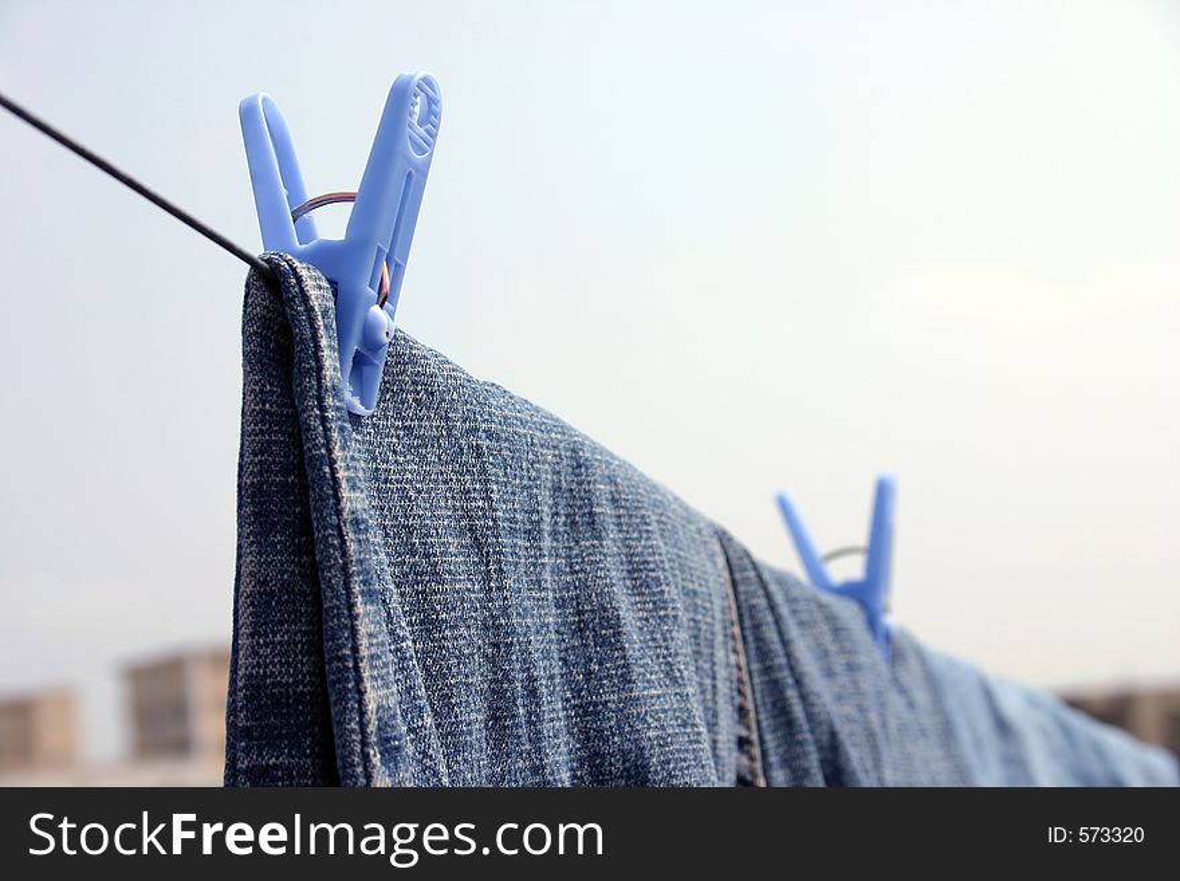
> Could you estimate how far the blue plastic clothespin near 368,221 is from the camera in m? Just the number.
0.415
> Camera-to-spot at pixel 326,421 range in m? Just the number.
0.401
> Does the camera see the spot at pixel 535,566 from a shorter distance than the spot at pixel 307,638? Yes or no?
no
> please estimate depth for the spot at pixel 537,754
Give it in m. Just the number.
0.469
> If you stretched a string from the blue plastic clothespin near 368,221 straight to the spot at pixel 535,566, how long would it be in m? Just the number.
0.112
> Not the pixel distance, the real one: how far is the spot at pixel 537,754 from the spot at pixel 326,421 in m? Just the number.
0.114
